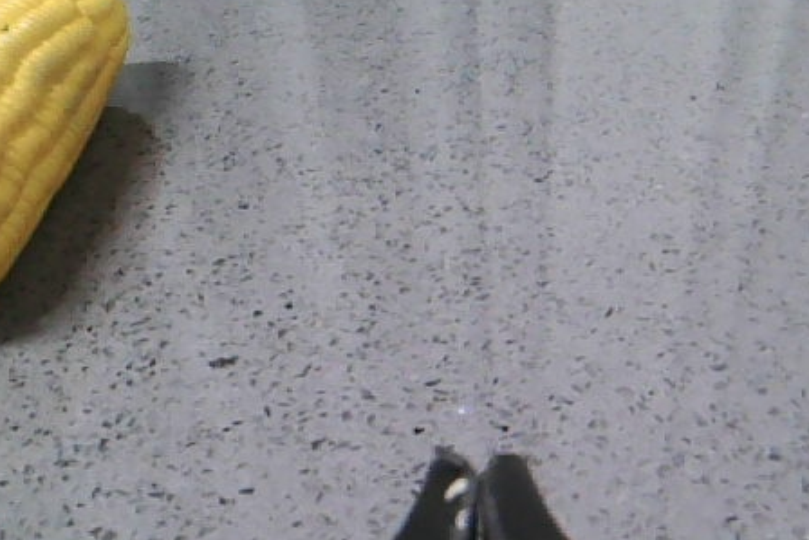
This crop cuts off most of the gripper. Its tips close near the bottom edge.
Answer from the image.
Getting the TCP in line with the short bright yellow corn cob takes 4.5 in to the left and 1.4 in up.
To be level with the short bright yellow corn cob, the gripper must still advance 4.9 in.
